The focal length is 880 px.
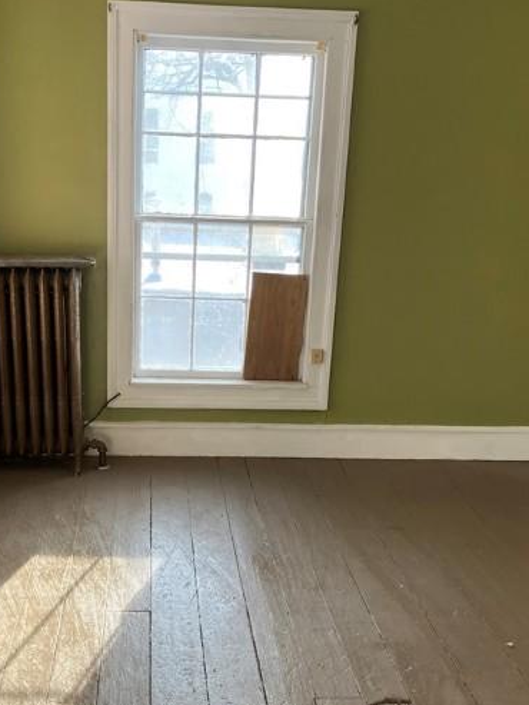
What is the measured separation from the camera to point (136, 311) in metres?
4.05

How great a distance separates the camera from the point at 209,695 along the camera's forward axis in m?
2.42

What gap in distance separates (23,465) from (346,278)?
1730 mm

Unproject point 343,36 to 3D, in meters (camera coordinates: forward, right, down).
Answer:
(3.88, 0.34, -1.35)

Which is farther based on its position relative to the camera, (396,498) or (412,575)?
(396,498)

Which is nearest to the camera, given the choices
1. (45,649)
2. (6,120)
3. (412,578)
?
(45,649)

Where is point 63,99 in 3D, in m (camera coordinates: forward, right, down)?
(3.80, -0.86, -1.09)

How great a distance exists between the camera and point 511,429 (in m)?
4.42

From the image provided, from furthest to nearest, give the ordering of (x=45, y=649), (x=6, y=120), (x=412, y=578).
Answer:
(x=6, y=120) > (x=412, y=578) > (x=45, y=649)

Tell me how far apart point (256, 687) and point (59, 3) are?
2836 mm

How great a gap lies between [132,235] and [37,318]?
566 millimetres

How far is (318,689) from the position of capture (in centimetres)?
249

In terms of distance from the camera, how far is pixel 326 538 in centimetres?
345

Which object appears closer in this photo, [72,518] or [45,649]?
[45,649]

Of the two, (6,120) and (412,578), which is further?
(6,120)

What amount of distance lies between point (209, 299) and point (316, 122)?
0.92 meters

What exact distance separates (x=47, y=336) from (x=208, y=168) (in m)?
1.04

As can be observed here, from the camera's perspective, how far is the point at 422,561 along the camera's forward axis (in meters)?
3.33

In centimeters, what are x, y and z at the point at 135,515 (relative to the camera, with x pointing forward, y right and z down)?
(354, -53, 67)

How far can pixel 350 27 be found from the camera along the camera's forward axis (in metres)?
3.87

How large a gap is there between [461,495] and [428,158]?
1.53 metres

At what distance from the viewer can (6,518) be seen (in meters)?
3.43

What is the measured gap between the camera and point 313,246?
4082 millimetres
